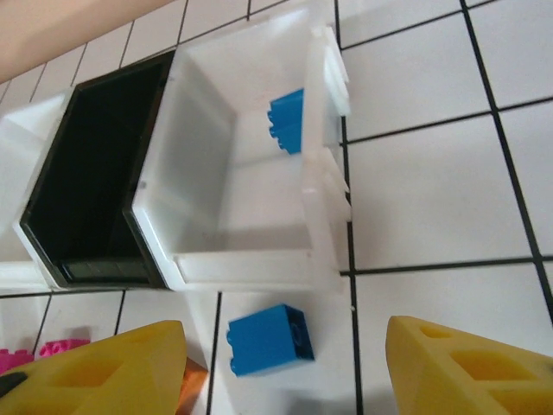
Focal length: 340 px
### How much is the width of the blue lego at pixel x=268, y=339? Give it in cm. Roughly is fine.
3 cm.

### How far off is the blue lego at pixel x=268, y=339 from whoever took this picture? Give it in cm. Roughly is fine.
19 cm.

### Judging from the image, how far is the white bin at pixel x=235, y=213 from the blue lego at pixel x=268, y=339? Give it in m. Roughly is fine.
0.11 m.

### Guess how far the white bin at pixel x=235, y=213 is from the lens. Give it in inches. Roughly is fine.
11 in.

